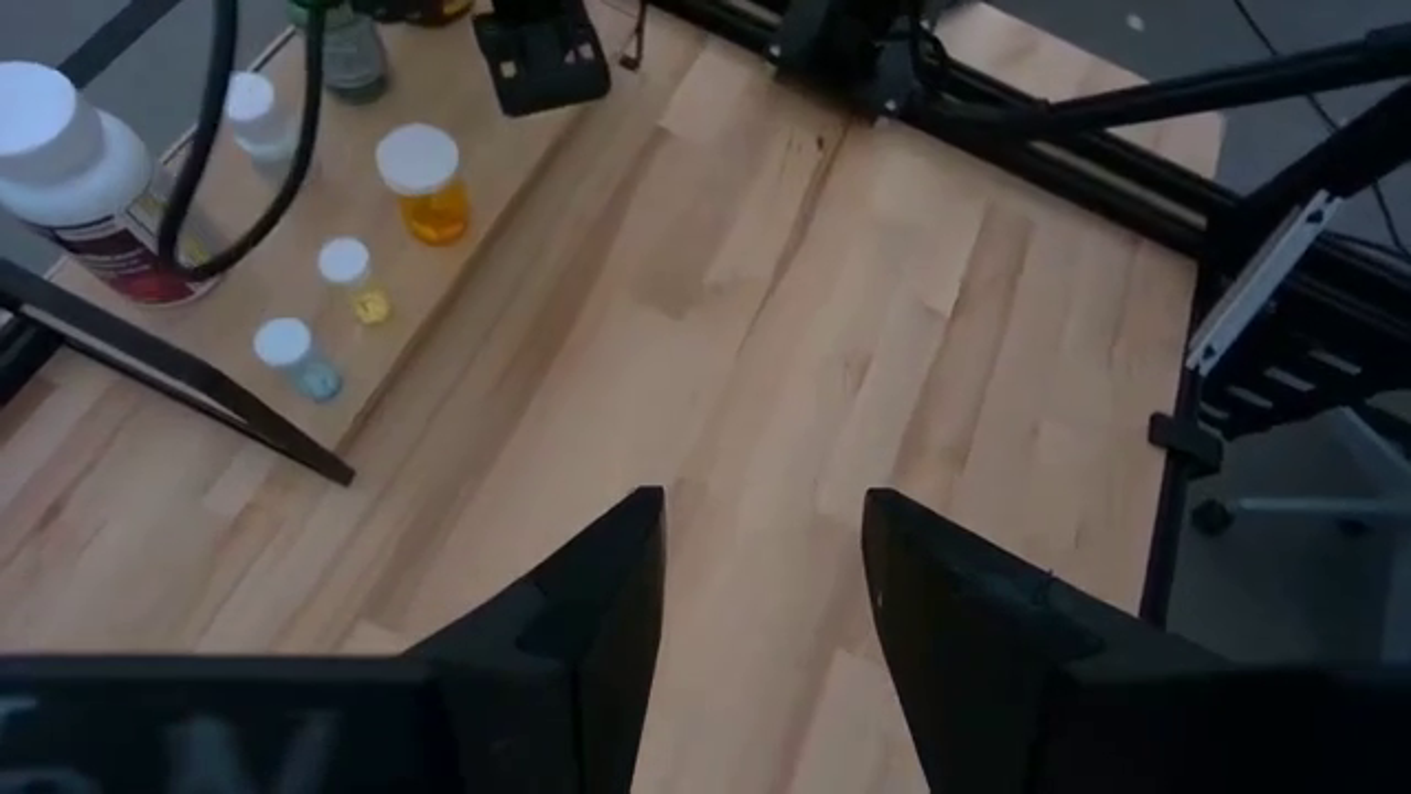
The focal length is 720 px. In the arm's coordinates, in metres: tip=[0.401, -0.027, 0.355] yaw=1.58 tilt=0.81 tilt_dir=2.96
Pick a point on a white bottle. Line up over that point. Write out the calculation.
White bottle: pixel (80, 175)
Spot straight below the gripper: (617, 686)
Offset right in the image ~ -0.269 m
Offset up in the image ~ 0.205 m
Image right, in the arm's axes = (cos(yaw), sin(yaw)) = (cos(1.58), sin(1.58)) = (-0.009, 1.000)
Image up, in the arm's axes = (-sin(yaw), cos(yaw)) = (-1.000, -0.009)
Move = offset right * image right + offset up * image up = -0.269 * (-0.009, 1.000) + 0.205 * (-1.000, -0.009) = (-0.203, -0.271) m
New position = tip + move = (0.401, -0.027) + (-0.203, -0.271) = (0.198, -0.298) m
Length of the move = sqrt((-0.203)**2 + (-0.271)**2) = 0.339 m
Already lined up (within 0.02 m)? 0.339 >= 0.02, so no
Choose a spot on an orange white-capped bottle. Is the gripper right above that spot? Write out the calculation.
Orange white-capped bottle: pixel (419, 153)
Spot straight below the gripper: (617, 686)
Offset right in the image ~ -0.136 m
Offset up in the image ~ 0.275 m
Image right, in the arm's axes = (cos(yaw), sin(yaw)) = (cos(1.58), sin(1.58)) = (-0.009, 1.000)
Image up, in the arm's axes = (-sin(yaw), cos(yaw)) = (-1.000, -0.009)
Move = offset right * image right + offset up * image up = -0.136 * (-0.009, 1.000) + 0.275 * (-1.000, -0.009) = (-0.274, -0.138) m
New position = tip + move = (0.401, -0.027) + (-0.274, -0.138) = (0.127, -0.165) m
Length of the move = sqrt((-0.274)**2 + (-0.138)**2) = 0.307 m
Lined up (within 0.02 m)? 0.307 >= 0.02, so no
